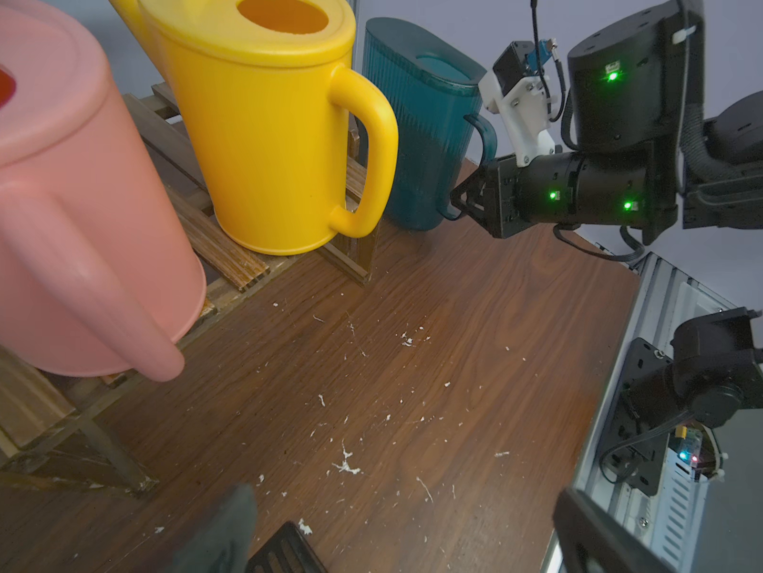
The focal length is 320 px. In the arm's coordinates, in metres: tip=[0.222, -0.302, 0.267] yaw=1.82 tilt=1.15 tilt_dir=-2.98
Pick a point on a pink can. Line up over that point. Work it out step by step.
Pink can: pixel (42, 223)
Spot straight below the gripper: (349, 551)
Offset right in the image ≈ -0.114 m
Offset up in the image ≈ 0.059 m
Image right, in the arm's axes = (cos(yaw), sin(yaw)) = (cos(1.82), sin(1.82)) = (-0.247, 0.969)
Image up, in the arm's axes = (-sin(yaw), cos(yaw)) = (-0.969, -0.247)
Move = offset right × image right + offset up × image up = -0.114 × (-0.247, 0.969) + 0.059 × (-0.969, -0.247) = (-0.029, -0.125) m
Target = tip + move = (0.222, -0.302) + (-0.029, -0.125) = (0.193, -0.427) m
Length of the move = √((-0.029)² + (-0.125)²) = 0.128 m
Lined up before moving (within 0.02 m)? 0.128 ≥ 0.02, so no
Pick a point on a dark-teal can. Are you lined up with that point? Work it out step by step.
Dark-teal can: pixel (419, 129)
Spot straight below the gripper: (349, 551)
Offset right in the image ≈ 0.035 m
Offset up in the image ≈ 0.364 m
Image right, in the arm's axes = (cos(yaw), sin(yaw)) = (cos(1.82), sin(1.82)) = (-0.247, 0.969)
Image up, in the arm's axes = (-sin(yaw), cos(yaw)) = (-0.969, -0.247)
Move = offset right × image right + offset up × image up = 0.035 × (-0.247, 0.969) + 0.364 × (-0.969, -0.247) = (-0.361, -0.056) m
Target = tip + move = (0.222, -0.302) + (-0.361, -0.056) = (-0.139, -0.358) m
Length of the move = √((-0.361)² + (-0.056)²) = 0.365 m
Lined up (within 0.02 m)? 0.365 ≥ 0.02, so no
